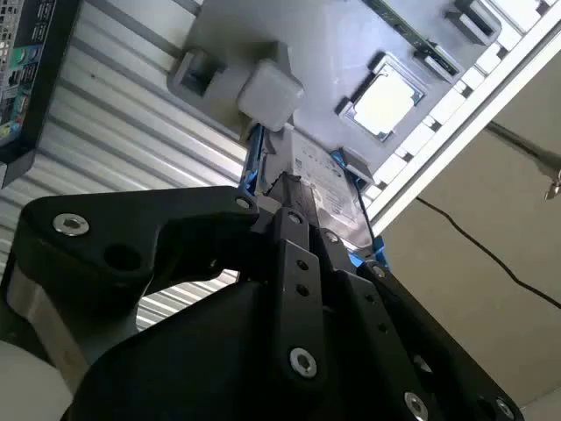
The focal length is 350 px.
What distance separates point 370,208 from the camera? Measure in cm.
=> ~39.0 cm.
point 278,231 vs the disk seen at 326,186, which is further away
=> The disk seen at 326,186.
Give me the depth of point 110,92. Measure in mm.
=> ~316 mm.
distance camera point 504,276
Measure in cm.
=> ~157.0 cm.
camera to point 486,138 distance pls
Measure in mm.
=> ~1202 mm.
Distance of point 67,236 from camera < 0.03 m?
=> No.
